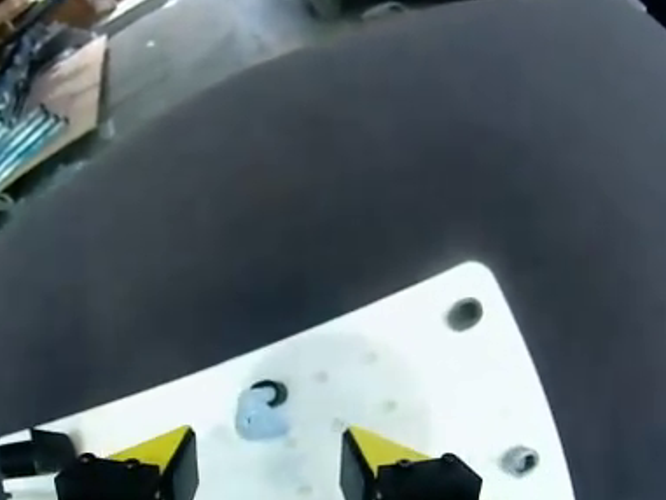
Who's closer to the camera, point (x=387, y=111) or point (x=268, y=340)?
Should be point (x=268, y=340).
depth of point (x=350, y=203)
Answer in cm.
It's 17.2 cm away.
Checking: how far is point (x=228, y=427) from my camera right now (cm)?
Estimated at 13.0 cm.
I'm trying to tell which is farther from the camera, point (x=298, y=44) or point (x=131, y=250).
I'd go with point (x=298, y=44).
